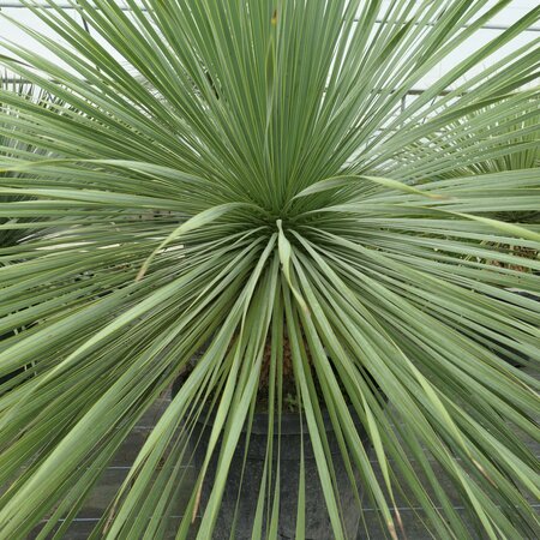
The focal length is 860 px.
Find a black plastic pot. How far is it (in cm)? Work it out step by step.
Location: (286, 479)
Opposite edges: (195, 462), (355, 501)
Apparent size = sqrt((355 - 195)**2 + (501 - 462)**2) = 165 px
Physical size ~ 42.0 cm
Distance = focal length * physical size / apparent size = 860 * 42.0 / 165 = 218.9 cm
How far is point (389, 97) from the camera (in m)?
2.141
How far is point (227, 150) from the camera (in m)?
2.068
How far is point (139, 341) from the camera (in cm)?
198.7
